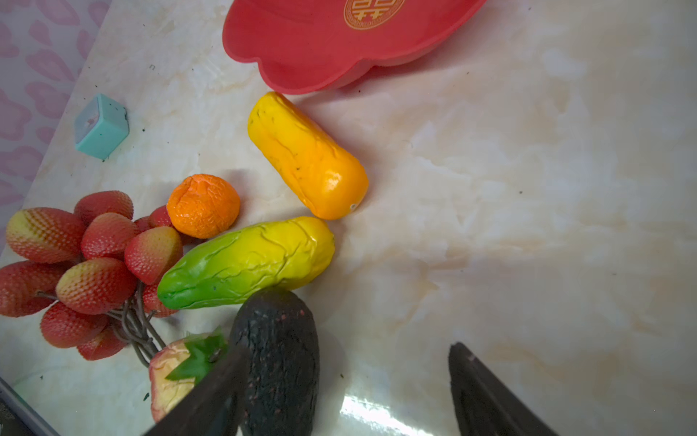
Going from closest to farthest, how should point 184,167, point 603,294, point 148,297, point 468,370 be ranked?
point 468,370
point 603,294
point 148,297
point 184,167

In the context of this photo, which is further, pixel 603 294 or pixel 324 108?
pixel 324 108

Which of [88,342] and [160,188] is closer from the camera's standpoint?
[88,342]

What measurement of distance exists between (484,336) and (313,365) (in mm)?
92

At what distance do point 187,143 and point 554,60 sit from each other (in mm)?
335

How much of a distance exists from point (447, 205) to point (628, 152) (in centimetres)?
9.0

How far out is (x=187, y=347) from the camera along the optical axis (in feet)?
0.499

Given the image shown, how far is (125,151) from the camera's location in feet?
1.076

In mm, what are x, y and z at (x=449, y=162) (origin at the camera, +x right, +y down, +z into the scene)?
(67, -34, 159)

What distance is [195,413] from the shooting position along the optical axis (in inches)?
2.50

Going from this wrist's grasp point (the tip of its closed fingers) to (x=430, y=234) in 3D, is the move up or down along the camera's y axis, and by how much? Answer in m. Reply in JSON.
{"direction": "up", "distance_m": 0.041}

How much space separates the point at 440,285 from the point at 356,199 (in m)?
0.069

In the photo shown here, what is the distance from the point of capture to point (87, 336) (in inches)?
7.56

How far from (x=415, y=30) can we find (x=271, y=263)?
19.6 centimetres

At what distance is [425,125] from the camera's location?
6.76 inches

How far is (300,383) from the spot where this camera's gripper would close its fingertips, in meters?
0.047

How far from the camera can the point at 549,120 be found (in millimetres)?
143

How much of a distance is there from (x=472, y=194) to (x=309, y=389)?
139mm

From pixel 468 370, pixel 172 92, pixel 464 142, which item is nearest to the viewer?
pixel 468 370

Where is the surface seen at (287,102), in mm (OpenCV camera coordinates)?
(-42, -77, 174)

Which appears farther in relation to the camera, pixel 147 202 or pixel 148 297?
pixel 147 202

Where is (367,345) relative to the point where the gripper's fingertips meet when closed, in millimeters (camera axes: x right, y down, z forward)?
(14, 23, 56)

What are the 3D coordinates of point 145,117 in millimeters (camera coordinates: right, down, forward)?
(-272, -127, 330)

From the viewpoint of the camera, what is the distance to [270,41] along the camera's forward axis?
21.8 cm

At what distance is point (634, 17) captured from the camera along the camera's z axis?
13.9cm

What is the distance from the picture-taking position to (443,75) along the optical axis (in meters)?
0.176

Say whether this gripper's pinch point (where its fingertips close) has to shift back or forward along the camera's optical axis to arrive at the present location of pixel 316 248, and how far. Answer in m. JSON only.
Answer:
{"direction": "forward", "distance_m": 0.055}
